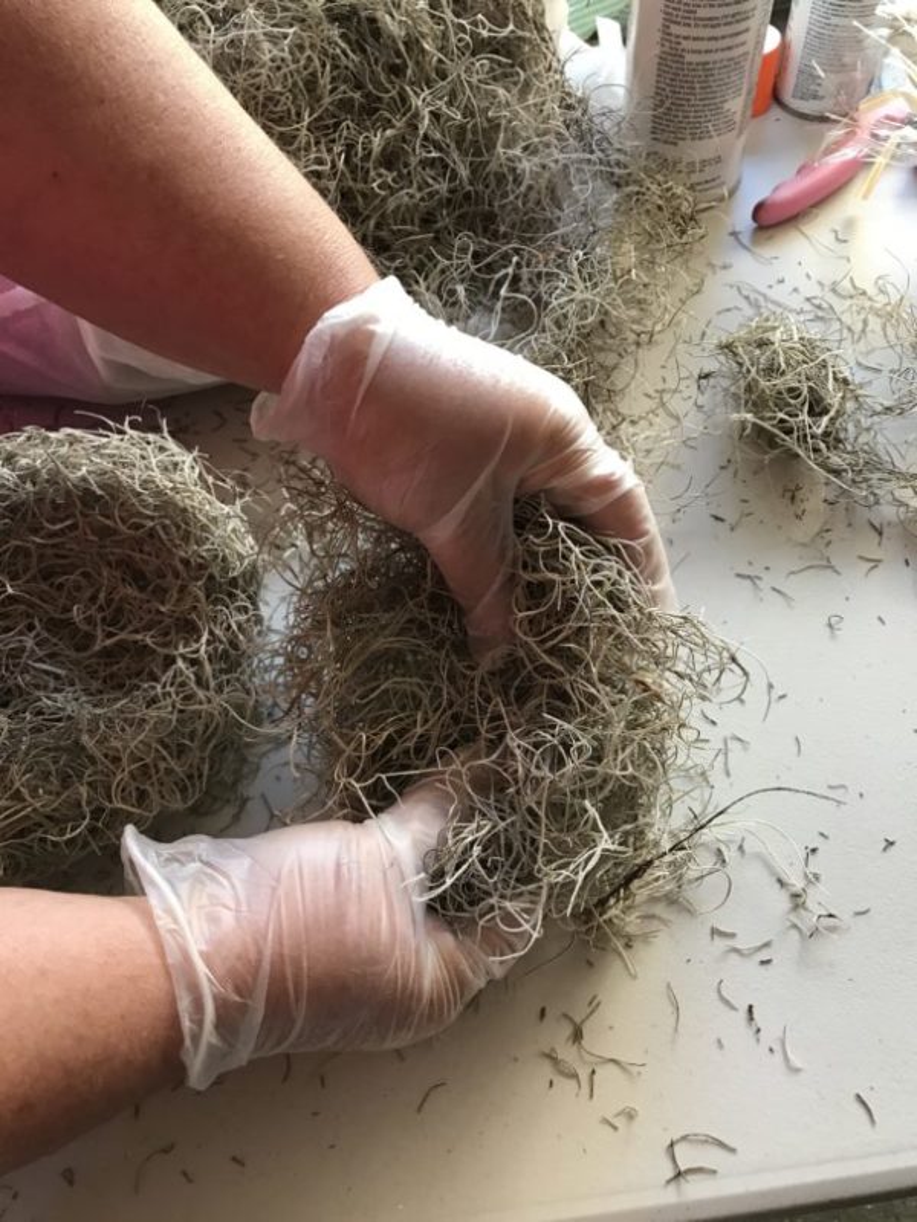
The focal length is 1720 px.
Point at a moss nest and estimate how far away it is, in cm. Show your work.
Location: (515, 717)
Edges: (291, 510), (680, 863)
Apparent size = √((680 − 291)² + (863 − 510)²) = 525 px
Real size ≈ 19.7 cm
Depth = focal length × real size ÷ apparent size = 1720 × 19.7 ÷ 525 = 64.5 cm
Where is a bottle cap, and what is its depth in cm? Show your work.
Location: (767, 71)
Edges: (757, 116), (775, 26)
Apparent size = √((775 − 757)² + (116 − 26)²) = 92 px
Real size ≈ 4.6 cm
Depth = focal length × real size ÷ apparent size = 1720 × 4.6 ÷ 92 = 86.0 cm
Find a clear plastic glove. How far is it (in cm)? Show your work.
Location: (454, 445)
Edges: (304, 347), (671, 585)
Apparent size = √((671 − 304)² + (585 − 347)²) = 437 px
Real size ≈ 15.9 cm
Depth = focal length × real size ÷ apparent size = 1720 × 15.9 ÷ 437 = 62.6 cm
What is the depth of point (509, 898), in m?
0.614
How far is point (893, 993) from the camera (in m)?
0.643
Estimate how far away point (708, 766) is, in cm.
68.8
